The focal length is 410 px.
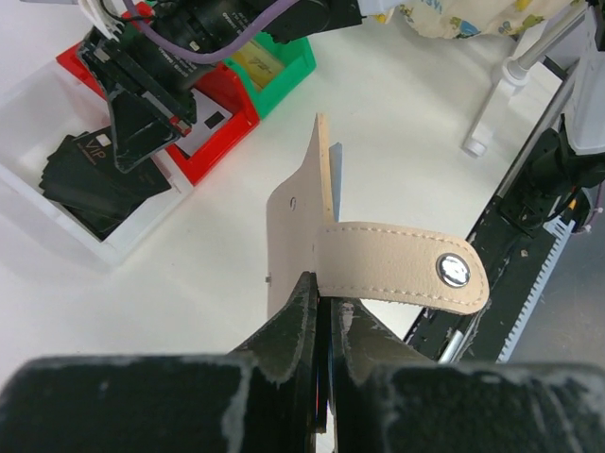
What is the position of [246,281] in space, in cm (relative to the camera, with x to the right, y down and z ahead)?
(-6.4, 6.4, 48.0)

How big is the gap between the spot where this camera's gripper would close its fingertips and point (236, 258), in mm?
348

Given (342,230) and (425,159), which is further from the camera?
(425,159)

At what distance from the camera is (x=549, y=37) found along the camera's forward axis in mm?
564

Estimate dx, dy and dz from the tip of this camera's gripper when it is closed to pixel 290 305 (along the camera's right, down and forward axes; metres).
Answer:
(-0.012, 0.002, -0.040)

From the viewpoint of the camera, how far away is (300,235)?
15.3cm

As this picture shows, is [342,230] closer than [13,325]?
Yes

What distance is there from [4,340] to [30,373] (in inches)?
18.80

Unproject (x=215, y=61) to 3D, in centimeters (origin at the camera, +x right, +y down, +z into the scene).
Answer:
(-7.0, -13.3, 33.4)

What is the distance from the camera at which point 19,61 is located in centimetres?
51.0

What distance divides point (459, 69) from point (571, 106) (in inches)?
9.39

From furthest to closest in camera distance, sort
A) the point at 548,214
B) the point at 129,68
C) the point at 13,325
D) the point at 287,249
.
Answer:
1. the point at 548,214
2. the point at 13,325
3. the point at 129,68
4. the point at 287,249

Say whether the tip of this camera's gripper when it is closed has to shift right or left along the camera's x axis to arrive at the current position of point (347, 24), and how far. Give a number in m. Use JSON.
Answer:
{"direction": "right", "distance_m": 0.026}

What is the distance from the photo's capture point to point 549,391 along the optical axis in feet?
0.101

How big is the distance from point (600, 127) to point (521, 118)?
9.08 inches

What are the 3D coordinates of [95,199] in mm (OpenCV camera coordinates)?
(-220, -29, 453)

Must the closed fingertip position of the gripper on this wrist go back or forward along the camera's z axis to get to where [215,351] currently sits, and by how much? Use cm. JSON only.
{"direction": "forward", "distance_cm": 30.1}

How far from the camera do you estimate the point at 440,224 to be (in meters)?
0.556

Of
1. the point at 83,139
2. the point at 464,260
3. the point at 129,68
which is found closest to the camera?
the point at 464,260

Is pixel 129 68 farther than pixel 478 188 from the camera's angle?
No

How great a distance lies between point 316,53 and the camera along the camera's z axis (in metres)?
0.598

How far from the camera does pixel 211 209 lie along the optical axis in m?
0.498

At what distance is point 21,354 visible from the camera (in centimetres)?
41.7

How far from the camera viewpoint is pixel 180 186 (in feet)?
1.511

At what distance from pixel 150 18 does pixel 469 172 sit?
18.11 inches

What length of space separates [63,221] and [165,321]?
14.3 cm

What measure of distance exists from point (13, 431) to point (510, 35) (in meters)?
0.854
